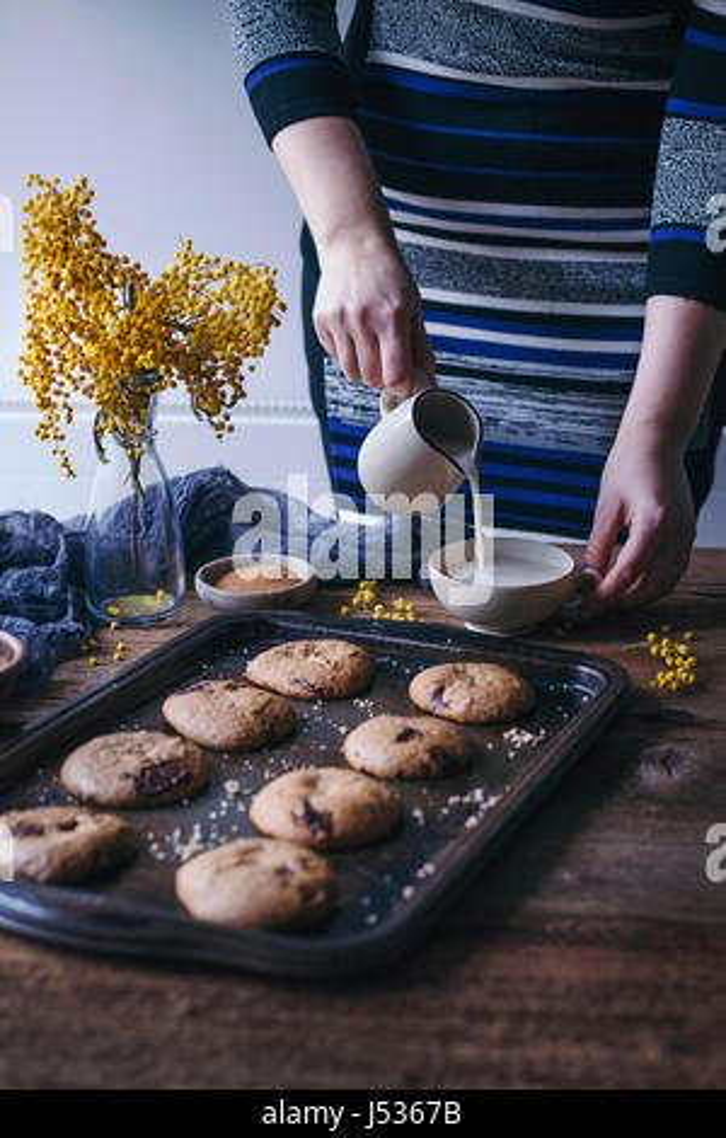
depth at the white pitcher: 1.21 m
depth at the mimosa sprig: 1.19 m
depth at the small ceramic bowl at 502,592: 1.23 m
